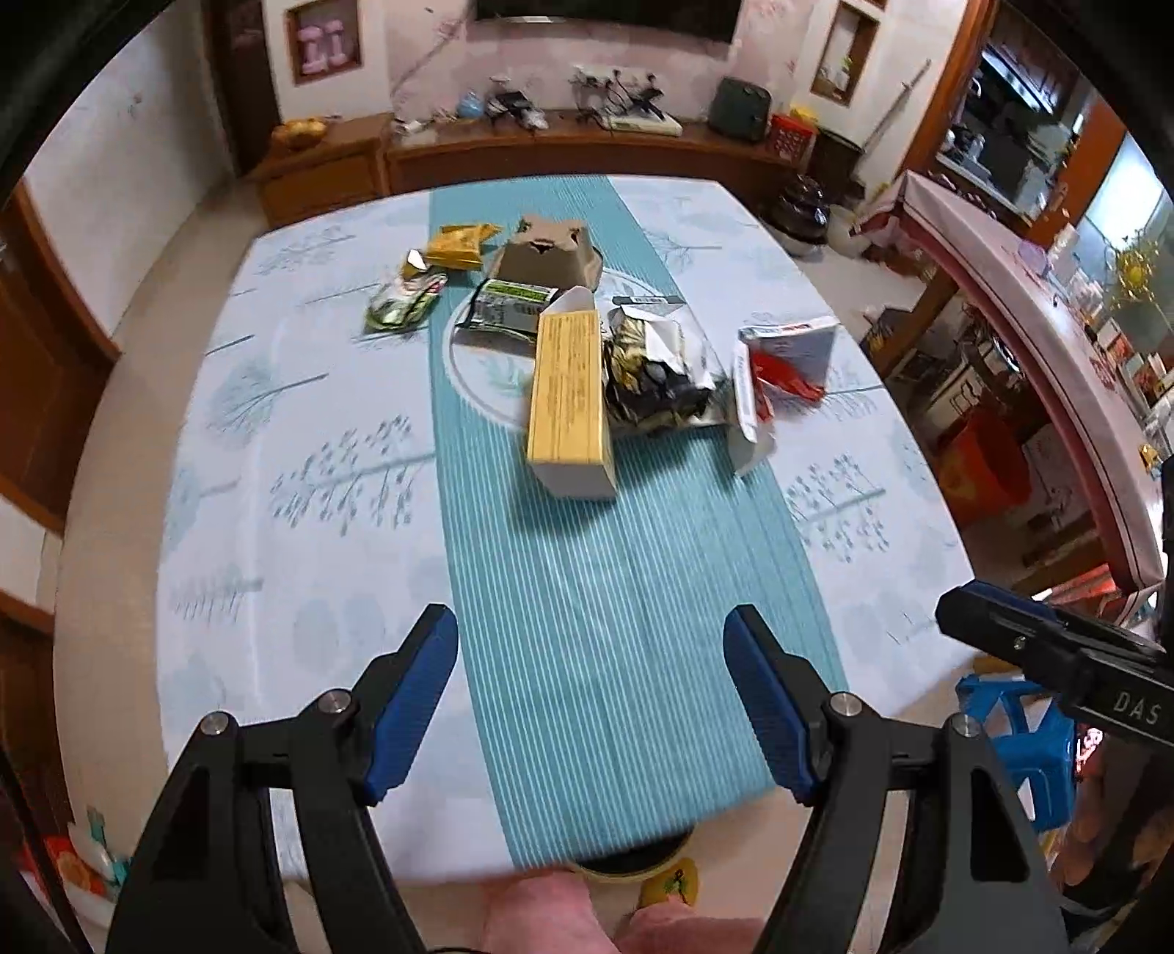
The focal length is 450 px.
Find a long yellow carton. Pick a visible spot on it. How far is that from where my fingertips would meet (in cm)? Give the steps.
Where the fingertips would meet: at (584, 614), depth ≈ 13.1 cm
Long yellow carton: at (569, 397), depth ≈ 24.9 cm
Ahead = object depth − fingertip depth = 24.9 − 13.1 = 11.8 cm
Right of the fingertips ≈ -0.8 cm
Down from the fingertips ≈ -9.0 cm
Distance = √(ahead² + right² + down²) = √(11.8² + (-0.8)² + (-9.0)²) = 14.9 cm
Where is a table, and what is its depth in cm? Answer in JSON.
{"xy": [309, 558], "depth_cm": 24.2}
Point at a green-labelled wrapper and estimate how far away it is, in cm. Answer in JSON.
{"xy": [507, 305], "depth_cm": 32.5}
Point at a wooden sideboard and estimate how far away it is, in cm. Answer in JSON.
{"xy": [514, 158], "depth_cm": 127.3}
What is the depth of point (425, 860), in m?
0.174
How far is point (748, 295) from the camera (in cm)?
39.1
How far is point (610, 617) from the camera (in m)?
0.248
